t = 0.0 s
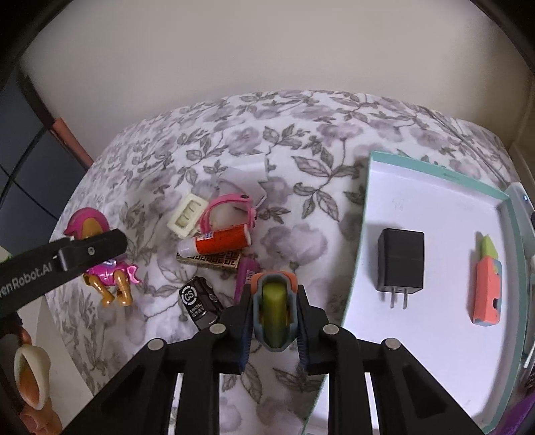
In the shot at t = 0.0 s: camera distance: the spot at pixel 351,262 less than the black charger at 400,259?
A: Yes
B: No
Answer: B
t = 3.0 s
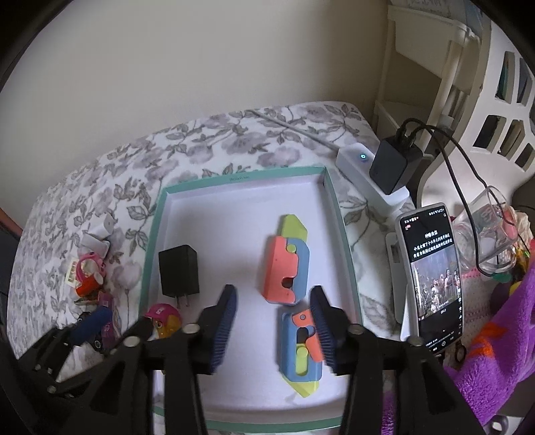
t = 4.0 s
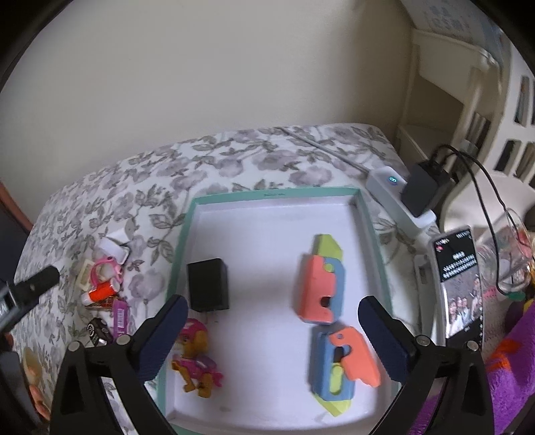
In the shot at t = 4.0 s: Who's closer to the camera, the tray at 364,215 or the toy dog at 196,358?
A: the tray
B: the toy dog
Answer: B
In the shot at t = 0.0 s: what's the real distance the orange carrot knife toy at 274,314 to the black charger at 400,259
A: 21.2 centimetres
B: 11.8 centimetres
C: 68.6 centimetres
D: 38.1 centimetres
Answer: B
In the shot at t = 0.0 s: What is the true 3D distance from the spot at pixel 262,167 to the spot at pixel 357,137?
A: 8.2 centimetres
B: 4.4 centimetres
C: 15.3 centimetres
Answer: C
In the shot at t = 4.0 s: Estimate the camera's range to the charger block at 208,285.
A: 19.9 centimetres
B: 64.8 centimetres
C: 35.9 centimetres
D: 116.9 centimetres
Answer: A
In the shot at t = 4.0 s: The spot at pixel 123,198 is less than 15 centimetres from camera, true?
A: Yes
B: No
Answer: B
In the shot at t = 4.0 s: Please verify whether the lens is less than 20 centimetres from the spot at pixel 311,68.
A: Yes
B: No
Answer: B
